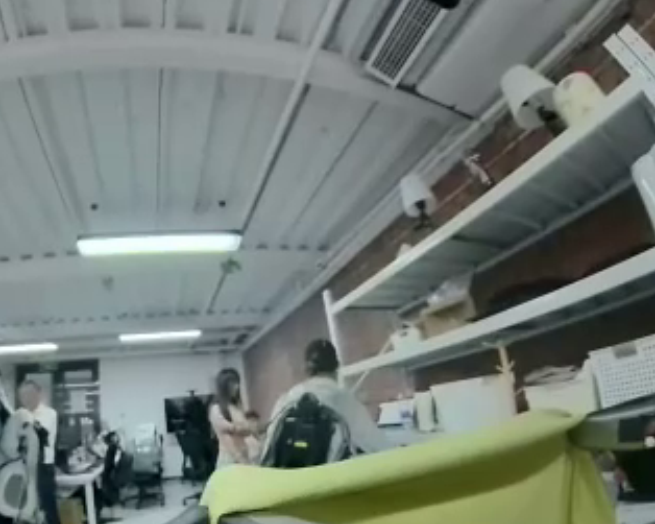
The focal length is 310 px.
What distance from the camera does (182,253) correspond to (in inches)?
114.21

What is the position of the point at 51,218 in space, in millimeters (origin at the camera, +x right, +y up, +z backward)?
(-2019, 483, -1851)

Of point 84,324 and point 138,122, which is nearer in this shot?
point 138,122

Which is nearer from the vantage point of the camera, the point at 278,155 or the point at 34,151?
the point at 34,151

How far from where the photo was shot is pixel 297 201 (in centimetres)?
275.6

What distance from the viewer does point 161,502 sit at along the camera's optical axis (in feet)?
9.62

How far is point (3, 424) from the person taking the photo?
1.714 ft

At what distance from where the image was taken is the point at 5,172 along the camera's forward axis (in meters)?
1.36

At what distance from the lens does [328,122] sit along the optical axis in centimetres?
211.0

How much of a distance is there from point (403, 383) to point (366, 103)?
1902 millimetres

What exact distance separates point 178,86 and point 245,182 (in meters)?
0.92

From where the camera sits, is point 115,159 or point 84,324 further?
point 84,324

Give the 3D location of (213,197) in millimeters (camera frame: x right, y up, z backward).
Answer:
(-835, 529, -2386)

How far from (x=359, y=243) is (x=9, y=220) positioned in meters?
2.91

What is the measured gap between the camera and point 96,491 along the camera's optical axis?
76.45 inches

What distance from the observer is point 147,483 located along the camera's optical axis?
3.08 metres

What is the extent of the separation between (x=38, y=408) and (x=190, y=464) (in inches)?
85.25
